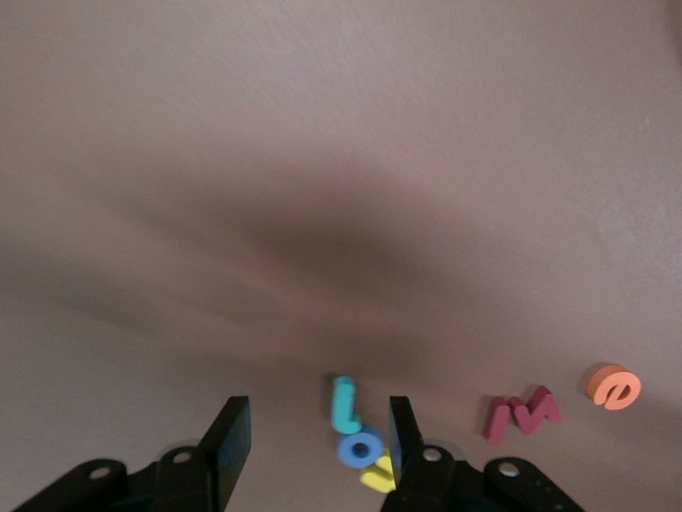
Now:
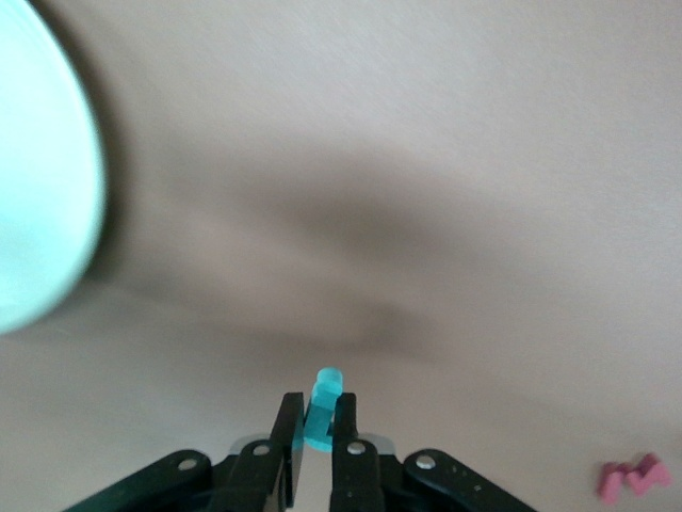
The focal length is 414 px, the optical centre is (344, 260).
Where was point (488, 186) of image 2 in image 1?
[352, 21]
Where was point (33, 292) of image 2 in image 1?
out of view
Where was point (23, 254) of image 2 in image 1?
out of view
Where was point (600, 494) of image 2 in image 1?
[486, 433]
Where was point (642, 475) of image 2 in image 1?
[530, 410]
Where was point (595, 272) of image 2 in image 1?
[481, 150]
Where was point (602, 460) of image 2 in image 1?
[489, 394]
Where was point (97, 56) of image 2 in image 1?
out of view
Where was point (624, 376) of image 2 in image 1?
[515, 288]
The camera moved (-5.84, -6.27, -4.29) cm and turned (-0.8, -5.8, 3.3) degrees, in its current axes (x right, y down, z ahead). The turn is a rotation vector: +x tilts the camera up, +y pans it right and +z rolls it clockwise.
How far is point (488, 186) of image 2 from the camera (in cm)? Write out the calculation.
Same point in image 1: (352, 21)
Lens distortion: small
Corrected for the turn = (352, 21) rotated by (0.8, 5.8, -3.3) degrees = (380, 11)
Parallax in y = 11 - 186 = -175 px
Pixels from centre = 11 - 260 = -249 px
Depth = (focal length × move down - pixels from centre × move ahead) / parallax = (414 × (-6.27) - (-249) × (-4.29)) / (-175) = (-2595.78 - 1068.21) / (-175) = -3663.99 / (-175) = 20.9 cm
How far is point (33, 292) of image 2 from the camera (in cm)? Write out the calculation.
Same point in image 1: out of view, so can't triangulate
Estimated depth ≈ 20.9 cm
